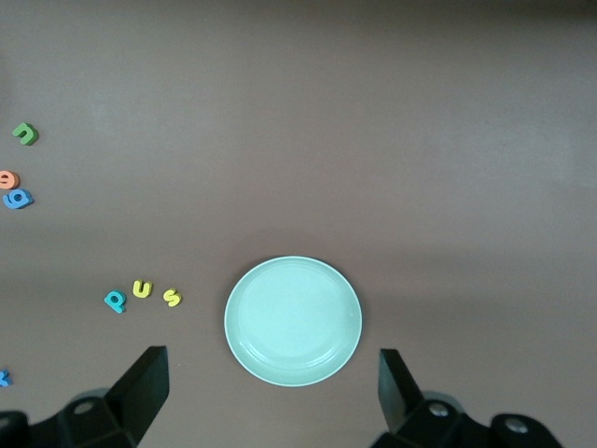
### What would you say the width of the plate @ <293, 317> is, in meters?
0.197 m

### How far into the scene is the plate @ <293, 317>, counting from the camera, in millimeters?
538 mm

